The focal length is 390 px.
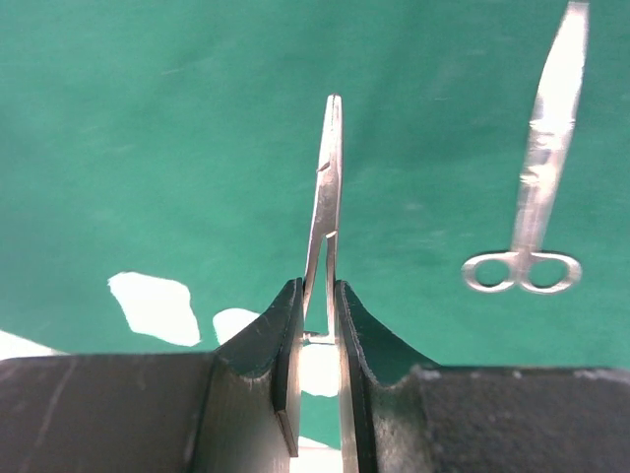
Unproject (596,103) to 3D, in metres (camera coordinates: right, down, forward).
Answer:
(0.099, -0.050, 0.139)

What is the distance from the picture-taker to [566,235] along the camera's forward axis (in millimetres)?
178

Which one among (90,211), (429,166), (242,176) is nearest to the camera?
(429,166)

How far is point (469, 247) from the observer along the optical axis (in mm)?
194

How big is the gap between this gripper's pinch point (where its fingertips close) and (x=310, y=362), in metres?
0.160

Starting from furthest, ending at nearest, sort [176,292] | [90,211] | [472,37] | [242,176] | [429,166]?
1. [176,292]
2. [90,211]
3. [242,176]
4. [429,166]
5. [472,37]

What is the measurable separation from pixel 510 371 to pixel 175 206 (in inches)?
8.24

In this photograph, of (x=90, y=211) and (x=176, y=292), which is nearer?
(x=90, y=211)

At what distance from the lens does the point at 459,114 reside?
15.2cm

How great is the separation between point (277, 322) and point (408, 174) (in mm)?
103

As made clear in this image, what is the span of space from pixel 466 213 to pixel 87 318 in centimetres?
30.9

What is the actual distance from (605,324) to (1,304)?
45.6cm

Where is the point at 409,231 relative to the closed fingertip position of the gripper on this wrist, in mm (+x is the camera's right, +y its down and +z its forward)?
(45, -24, 45)

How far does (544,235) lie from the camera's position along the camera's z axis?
0.592 ft

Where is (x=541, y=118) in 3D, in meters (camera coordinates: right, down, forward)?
(0.084, -0.047, 0.146)

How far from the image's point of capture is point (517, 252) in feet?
0.623

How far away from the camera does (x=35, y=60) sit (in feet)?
0.566

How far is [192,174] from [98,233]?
93 millimetres

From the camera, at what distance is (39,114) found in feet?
0.630

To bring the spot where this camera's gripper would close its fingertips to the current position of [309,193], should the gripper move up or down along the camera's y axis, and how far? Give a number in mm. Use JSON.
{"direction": "up", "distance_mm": 42}

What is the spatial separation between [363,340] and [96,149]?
18.3 centimetres

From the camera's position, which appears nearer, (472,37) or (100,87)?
(472,37)

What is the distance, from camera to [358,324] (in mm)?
98

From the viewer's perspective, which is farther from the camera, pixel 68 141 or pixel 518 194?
pixel 68 141

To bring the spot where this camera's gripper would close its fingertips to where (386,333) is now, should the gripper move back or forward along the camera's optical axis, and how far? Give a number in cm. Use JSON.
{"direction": "back", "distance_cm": 5.6}

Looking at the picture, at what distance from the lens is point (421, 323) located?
24.0 cm

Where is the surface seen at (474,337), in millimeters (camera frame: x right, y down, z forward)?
(94, 59, 239)
